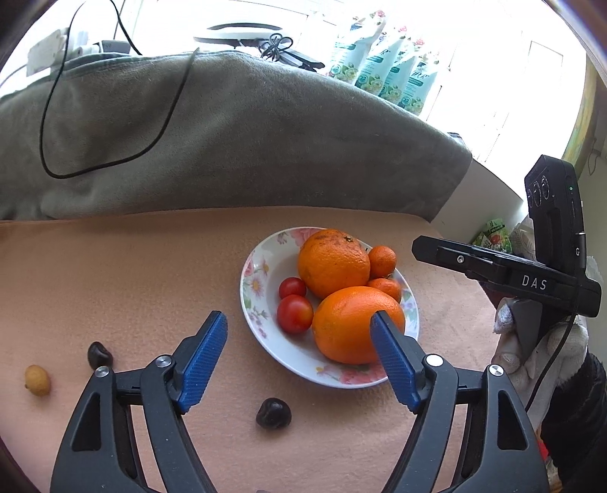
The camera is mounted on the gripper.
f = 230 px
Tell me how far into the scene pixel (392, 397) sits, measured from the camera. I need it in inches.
7 in.
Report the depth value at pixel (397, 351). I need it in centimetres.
8 cm.
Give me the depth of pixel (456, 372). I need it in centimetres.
6 cm.
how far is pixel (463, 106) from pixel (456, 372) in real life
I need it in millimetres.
1798 mm.
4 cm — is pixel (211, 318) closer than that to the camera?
No.
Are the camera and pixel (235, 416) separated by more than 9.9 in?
No.
